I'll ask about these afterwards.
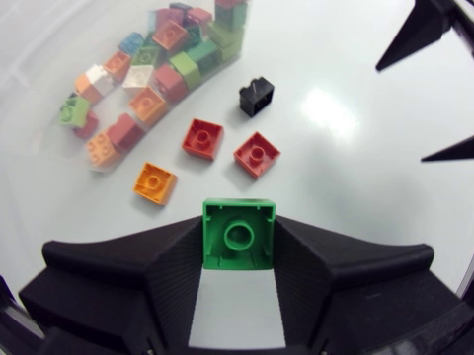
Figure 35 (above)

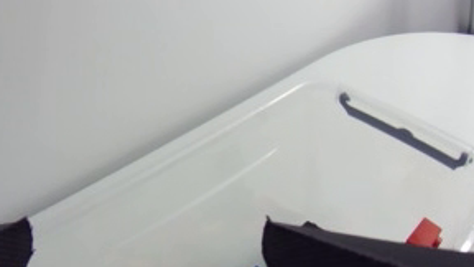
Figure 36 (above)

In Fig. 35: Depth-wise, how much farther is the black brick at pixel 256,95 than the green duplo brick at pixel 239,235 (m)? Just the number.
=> 0.111
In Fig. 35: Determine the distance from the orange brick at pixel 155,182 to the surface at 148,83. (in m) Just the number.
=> 0.095
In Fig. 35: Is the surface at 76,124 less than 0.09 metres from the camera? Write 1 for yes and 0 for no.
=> 0
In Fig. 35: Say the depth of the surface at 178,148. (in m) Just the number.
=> 0.229
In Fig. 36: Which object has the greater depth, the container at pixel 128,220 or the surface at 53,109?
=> surface at 53,109
